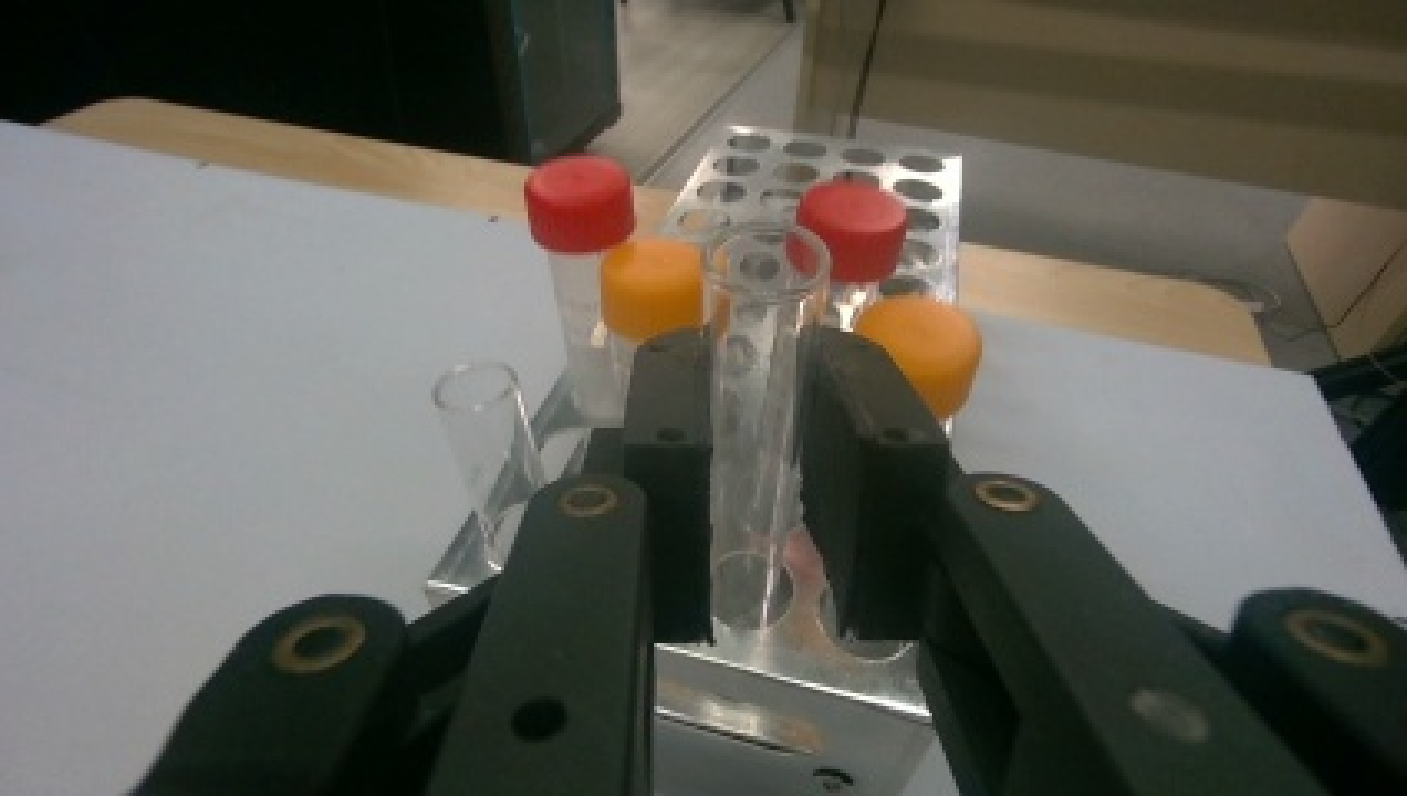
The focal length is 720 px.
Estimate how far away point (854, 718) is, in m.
0.131
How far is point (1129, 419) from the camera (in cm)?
29.3
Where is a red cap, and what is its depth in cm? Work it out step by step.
Pixel: (579, 197)
Edge pixels: (529, 205), (632, 205)
Size in pixels = 632 − 529 = 103 px
Real size ≈ 1.9 cm
Distance from the camera = focal length × real size ÷ size in pixels = 720 × 1.9 ÷ 103 = 13.3 cm
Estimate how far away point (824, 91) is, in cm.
142.5
